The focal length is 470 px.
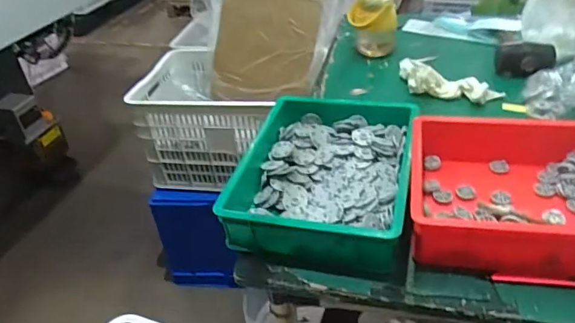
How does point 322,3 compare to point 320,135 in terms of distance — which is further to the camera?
point 322,3

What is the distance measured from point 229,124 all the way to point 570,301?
1.01m

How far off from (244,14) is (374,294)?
4.302 ft

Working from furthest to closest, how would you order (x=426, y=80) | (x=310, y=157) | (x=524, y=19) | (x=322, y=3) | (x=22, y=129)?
1. (x=22, y=129)
2. (x=322, y=3)
3. (x=524, y=19)
4. (x=426, y=80)
5. (x=310, y=157)

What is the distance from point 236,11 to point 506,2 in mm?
1160

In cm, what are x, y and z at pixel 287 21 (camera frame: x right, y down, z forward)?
(-0.1, -50.0, 169.4)

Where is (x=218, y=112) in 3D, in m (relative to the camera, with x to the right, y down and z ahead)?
(-0.204, -0.145, 1.410)

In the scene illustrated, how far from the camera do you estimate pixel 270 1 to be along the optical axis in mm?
1706

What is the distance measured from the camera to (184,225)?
172.2cm

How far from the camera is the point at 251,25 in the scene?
171.4 centimetres

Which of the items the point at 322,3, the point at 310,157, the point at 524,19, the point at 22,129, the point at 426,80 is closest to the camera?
the point at 310,157

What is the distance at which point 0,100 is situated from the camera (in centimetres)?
230.8

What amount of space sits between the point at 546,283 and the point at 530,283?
0.065ft

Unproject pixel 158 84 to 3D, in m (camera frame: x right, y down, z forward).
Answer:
(-0.448, -0.267, 1.654)

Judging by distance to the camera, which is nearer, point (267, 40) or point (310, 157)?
point (310, 157)

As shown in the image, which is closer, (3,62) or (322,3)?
(322,3)

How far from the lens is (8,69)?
2400 millimetres

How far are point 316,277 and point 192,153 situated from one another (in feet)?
2.94

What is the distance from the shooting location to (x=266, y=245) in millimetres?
710

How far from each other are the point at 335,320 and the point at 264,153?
34.6 centimetres

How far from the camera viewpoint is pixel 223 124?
142.5 centimetres

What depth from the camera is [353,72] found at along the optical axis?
1270 millimetres

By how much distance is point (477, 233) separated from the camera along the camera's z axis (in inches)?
25.54
